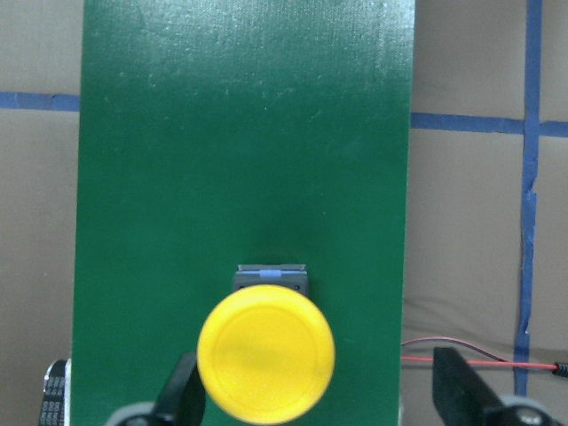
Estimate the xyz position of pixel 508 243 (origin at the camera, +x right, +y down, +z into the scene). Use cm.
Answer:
(14.1, 1.9, 26.1)

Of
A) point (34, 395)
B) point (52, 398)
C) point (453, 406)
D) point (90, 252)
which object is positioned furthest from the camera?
point (34, 395)

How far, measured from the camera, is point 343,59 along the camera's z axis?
18.7 cm

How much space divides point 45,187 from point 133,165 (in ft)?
0.35

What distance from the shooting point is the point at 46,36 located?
25.5 cm

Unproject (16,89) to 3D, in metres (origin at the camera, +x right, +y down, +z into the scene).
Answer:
(-0.167, -0.077, 0.254)

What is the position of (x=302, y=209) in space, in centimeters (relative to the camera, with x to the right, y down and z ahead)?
(0.7, -0.1, 18.5)

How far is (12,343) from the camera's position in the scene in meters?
0.25

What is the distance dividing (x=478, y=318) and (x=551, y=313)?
0.05m

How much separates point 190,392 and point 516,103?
0.835ft

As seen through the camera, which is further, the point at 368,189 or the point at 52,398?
the point at 52,398

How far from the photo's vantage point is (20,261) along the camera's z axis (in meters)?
0.25

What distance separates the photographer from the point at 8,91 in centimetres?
25.4

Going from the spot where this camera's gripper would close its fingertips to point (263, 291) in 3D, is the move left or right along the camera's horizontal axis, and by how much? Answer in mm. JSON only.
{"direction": "left", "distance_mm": 19}

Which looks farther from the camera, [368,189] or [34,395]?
[34,395]

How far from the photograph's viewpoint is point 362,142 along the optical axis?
186 mm

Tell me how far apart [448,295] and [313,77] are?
16.3cm

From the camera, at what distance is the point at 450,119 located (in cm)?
26.0

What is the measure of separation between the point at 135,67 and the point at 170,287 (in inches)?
3.92

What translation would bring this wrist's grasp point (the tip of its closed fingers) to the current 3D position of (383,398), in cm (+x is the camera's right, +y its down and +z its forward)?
(3.2, 2.6, 2.4)

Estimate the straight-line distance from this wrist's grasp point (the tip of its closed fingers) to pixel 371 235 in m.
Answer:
0.06

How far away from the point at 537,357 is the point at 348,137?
197mm

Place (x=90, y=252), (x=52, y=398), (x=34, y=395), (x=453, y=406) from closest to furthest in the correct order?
1. (x=453, y=406)
2. (x=90, y=252)
3. (x=52, y=398)
4. (x=34, y=395)

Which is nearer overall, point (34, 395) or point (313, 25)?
point (313, 25)

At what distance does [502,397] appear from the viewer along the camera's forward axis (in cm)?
26.0

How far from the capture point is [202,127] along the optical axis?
185mm

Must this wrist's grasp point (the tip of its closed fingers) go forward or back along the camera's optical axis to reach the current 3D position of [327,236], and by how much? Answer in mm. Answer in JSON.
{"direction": "forward", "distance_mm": 25}
